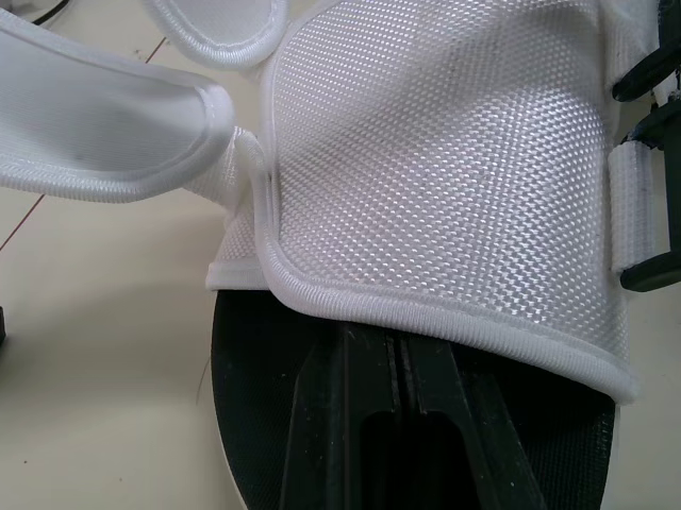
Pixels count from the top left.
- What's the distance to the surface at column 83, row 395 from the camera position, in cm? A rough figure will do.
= 12
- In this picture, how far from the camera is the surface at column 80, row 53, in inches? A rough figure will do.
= 4
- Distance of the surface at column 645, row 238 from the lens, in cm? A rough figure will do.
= 7
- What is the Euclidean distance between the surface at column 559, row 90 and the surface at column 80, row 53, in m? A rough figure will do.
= 0.11
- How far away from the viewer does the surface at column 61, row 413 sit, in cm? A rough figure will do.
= 12
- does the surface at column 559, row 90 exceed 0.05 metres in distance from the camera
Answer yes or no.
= yes
